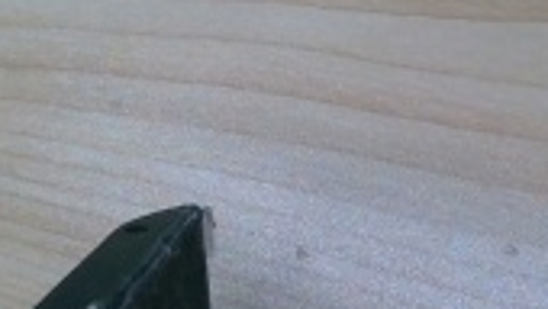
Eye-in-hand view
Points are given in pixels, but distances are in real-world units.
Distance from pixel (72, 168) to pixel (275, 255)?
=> Close to 3.9 cm.
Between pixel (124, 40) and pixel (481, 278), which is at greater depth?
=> Pixel (124, 40), by depth.
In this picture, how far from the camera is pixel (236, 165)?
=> It's 12.2 cm away.
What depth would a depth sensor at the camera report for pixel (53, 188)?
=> Roughly 12.4 cm.
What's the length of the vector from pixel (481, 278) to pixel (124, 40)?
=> About 8.1 cm apart.
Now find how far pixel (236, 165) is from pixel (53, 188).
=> About 3.1 cm apart.
